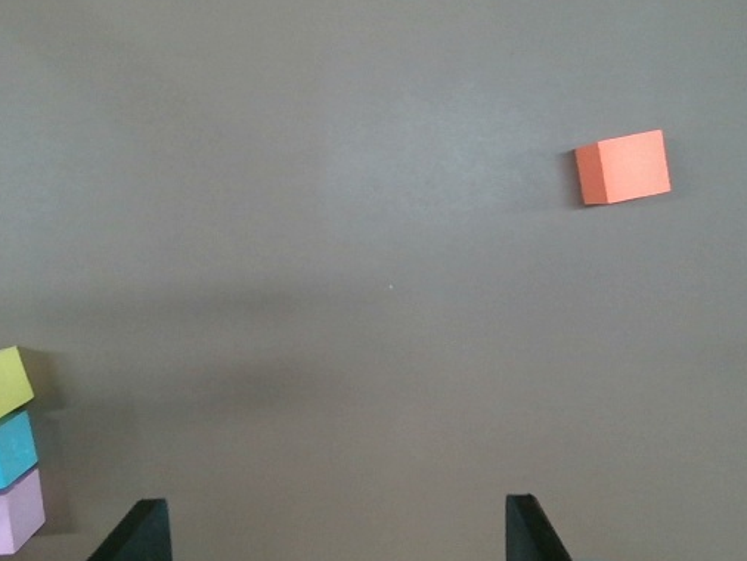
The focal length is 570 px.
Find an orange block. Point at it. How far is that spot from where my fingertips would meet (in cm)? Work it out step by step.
Where the fingertips would meet: pixel (339, 501), depth ≈ 16.4 cm
Orange block: pixel (620, 169), depth ≈ 53.3 cm
Forward = object depth - fingertip depth = 53.3 - 16.4 = 36.9 cm
Right of the fingertips ≈ 23.9 cm
Down from the fingertips ≈ -17.6 cm
Distance = √(forward² + right² + down²) = √(36.9² + 23.9² + (-17.6)²) = 47.4 cm
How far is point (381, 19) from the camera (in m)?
0.565
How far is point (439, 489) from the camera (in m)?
0.630
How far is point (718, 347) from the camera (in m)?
0.617
